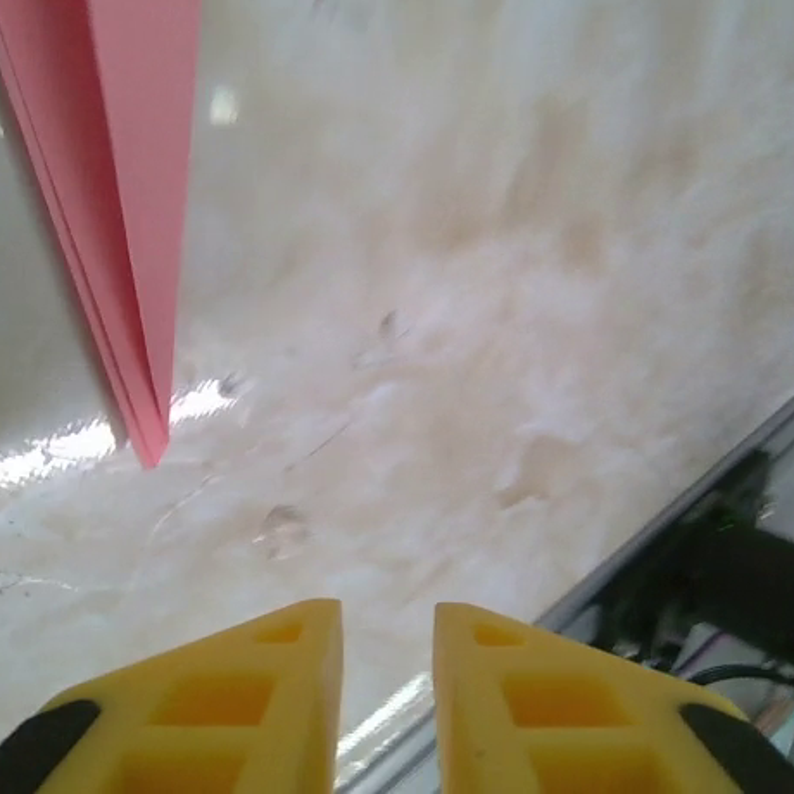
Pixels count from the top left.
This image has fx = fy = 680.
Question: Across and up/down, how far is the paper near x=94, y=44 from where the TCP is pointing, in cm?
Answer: left by 4.7 / up by 7.4

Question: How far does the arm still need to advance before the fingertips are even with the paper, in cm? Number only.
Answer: 4.9

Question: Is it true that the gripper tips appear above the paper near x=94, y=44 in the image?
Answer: no

